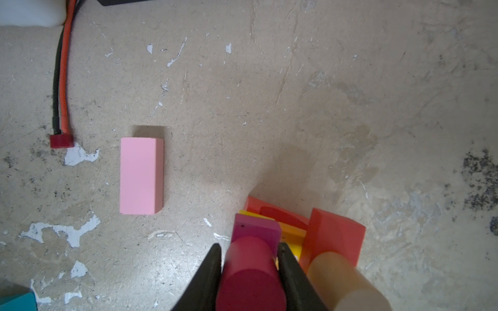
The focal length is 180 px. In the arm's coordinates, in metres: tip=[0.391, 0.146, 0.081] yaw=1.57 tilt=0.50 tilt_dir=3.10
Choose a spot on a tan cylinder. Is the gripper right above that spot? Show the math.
Tan cylinder: at (345, 290)
Going straight down, the gripper lands at: (246, 254)
Gap right in the image ≈ 0.044 m
Gap up in the image ≈ -0.007 m
Image right, in the arm's axes = (cos(yaw), sin(yaw)) = (cos(1.57), sin(1.57)) = (0.001, 1.000)
Image up, in the arm's axes = (-sin(yaw), cos(yaw)) = (-1.000, 0.001)
Move = gap right · image right + gap up · image up = 0.044 · (0.001, 1.000) + (-0.007) · (-1.000, 0.001) = (0.007, 0.044) m
Goal = tip + move = (0.391, 0.146) + (0.007, 0.044) = (0.398, 0.190) m
Length of the move = √(0.007² + 0.044²) = 0.045 m
Lined up (within 0.02 m)? 0.045 ≥ 0.02, so no
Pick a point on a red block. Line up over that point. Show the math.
Red block: at (334, 233)
Going straight down, the gripper lands at: (246, 254)
Gap right in the image ≈ 0.054 m
Gap up in the image ≈ 0.006 m
Image right, in the arm's axes = (cos(yaw), sin(yaw)) = (cos(1.57), sin(1.57)) = (0.001, 1.000)
Image up, in the arm's axes = (-sin(yaw), cos(yaw)) = (-1.000, 0.001)
Move = gap right · image right + gap up · image up = 0.054 · (0.001, 1.000) + 0.006 · (-1.000, 0.001) = (-0.006, 0.054) m
Goal = tip + move = (0.391, 0.146) + (-0.006, 0.054) = (0.385, 0.200) m
Length of the move = √((-0.006)² + 0.054²) = 0.054 m
Lined up already (within 0.02 m)? 0.054 ≥ 0.02, so no
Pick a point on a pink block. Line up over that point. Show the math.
Pink block: at (142, 151)
Going straight down, the gripper lands at: (246, 254)
Gap right in the image ≈ -0.085 m
Gap up in the image ≈ 0.055 m
Image right, in the arm's axes = (cos(yaw), sin(yaw)) = (cos(1.57), sin(1.57)) = (0.001, 1.000)
Image up, in the arm's axes = (-sin(yaw), cos(yaw)) = (-1.000, 0.001)
Move = gap right · image right + gap up · image up = -0.085 · (0.001, 1.000) + 0.055 · (-1.000, 0.001) = (-0.055, -0.085) m
Goal = tip + move = (0.391, 0.146) + (-0.055, -0.085) = (0.336, 0.061) m
Length of the move = √((-0.055)² + (-0.085)²) = 0.101 m
Lined up already (within 0.02 m)? 0.101 ≥ 0.02, so no
